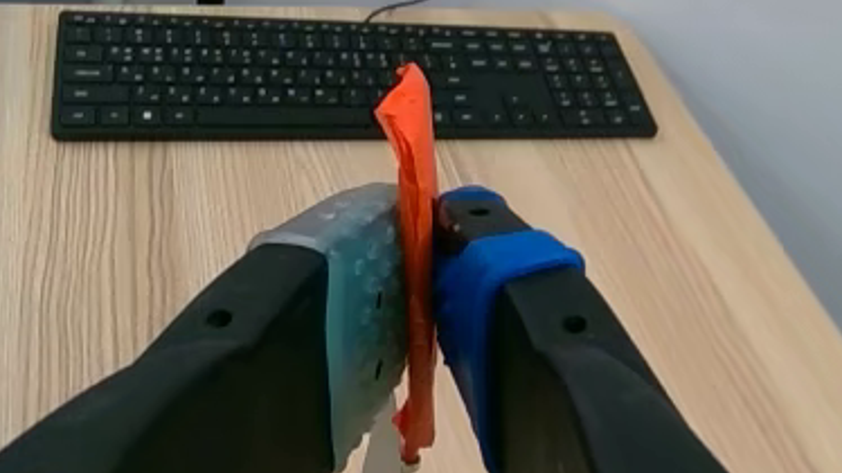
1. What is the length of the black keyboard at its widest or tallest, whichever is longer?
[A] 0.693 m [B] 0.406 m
[B] 0.406 m
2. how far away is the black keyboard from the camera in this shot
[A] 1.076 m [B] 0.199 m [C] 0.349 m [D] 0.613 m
[D] 0.613 m
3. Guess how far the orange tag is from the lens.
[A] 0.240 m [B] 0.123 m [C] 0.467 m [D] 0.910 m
[B] 0.123 m
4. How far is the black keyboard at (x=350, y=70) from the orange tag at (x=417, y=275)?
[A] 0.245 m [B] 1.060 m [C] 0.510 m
[C] 0.510 m
